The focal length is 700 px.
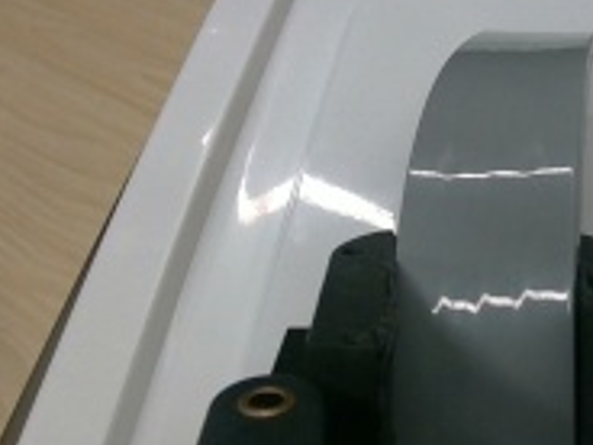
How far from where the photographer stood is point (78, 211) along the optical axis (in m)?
0.38

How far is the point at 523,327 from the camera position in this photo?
0.08m

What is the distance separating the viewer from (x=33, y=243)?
1.225ft

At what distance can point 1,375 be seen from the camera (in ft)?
1.10

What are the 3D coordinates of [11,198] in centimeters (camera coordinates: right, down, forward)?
(-14.5, -1.2, 39.4)

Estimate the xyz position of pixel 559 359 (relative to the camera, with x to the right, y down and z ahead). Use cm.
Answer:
(3.0, 1.6, 7.6)

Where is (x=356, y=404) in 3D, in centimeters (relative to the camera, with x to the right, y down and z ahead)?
(0.6, 1.8, 7.1)

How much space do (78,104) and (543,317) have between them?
1.252 ft

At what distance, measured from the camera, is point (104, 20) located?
18.04 inches

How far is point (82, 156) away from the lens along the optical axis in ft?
1.30

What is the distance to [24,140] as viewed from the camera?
0.42 m

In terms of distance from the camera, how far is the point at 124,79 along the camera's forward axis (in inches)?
16.69

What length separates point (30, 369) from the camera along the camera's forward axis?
1.095 ft
